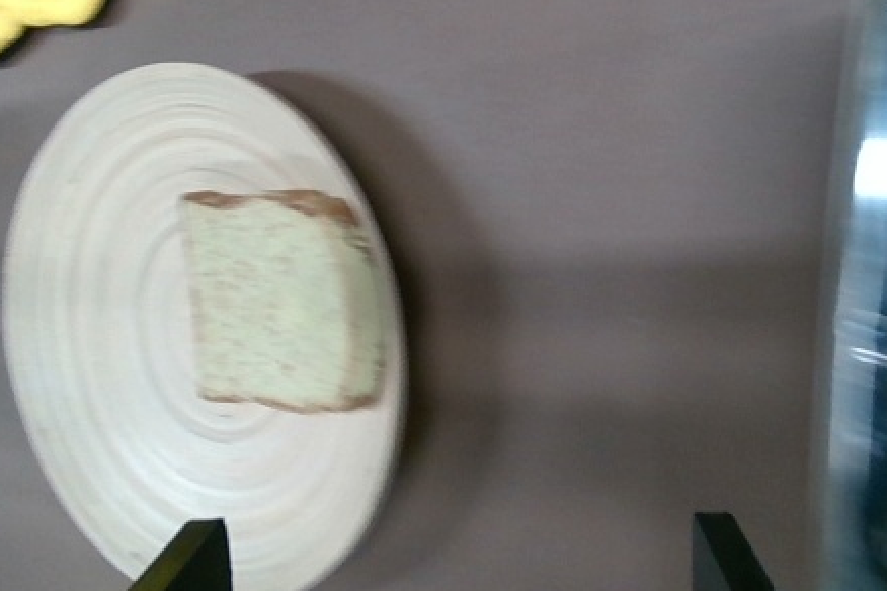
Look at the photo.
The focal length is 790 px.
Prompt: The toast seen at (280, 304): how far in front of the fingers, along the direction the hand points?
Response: 0.226 m

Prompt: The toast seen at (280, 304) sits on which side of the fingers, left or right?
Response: left

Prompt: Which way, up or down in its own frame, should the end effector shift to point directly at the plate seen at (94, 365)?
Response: down

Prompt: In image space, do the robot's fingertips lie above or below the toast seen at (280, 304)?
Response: below

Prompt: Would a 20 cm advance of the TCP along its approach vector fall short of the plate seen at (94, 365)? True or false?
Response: true

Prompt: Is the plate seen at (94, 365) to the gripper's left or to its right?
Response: left

